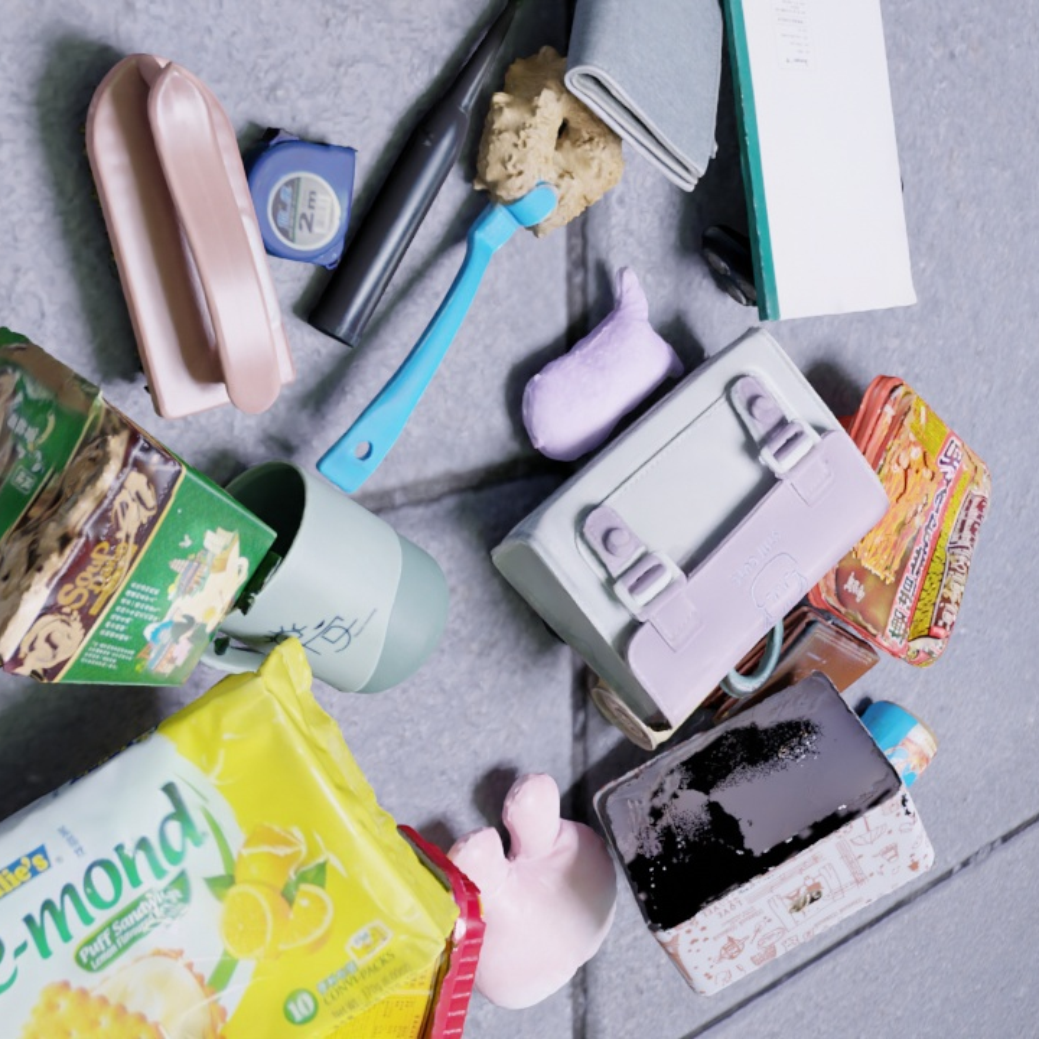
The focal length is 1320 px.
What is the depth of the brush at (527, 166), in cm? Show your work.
Edge pixels: (562, 55), (351, 494)
True span across the line of sight ≈ 24.2 cm
Span in the image = √((562 - 351)² + (494 - 55)²) = 487 px
Distance = focal length × true span / span in the image = 1320 × 24.2 / 487 = 65.6 cm
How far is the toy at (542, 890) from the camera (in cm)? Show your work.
Edge pixels: (532, 773), (532, 1006)
True span across the line of sight ≈ 14.5 cm
Span in the image = 1006 - 773 = 233 px
Distance = focal length × true span / span in the image = 1320 × 14.5 / 233 = 82.1 cm
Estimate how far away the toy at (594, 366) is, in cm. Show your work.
Edge pixels: (525, 430), (649, 320)
True span across the line of sight ≈ 9.3 cm
Span in the image = √((649 - 525)² + (430 - 320)²) = 166 px
Distance = focal length × true span / span in the image = 1320 × 9.3 / 166 = 74.0 cm
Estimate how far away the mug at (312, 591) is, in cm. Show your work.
Edge pixels: (219, 625), (445, 624)
True span across the line of sight ≈ 10.9 cm
Span in the image = √((445 - 219)² + (625 - 624)²) = 226 px
Distance = focal length × true span / span in the image = 1320 × 10.9 / 226 = 63.7 cm
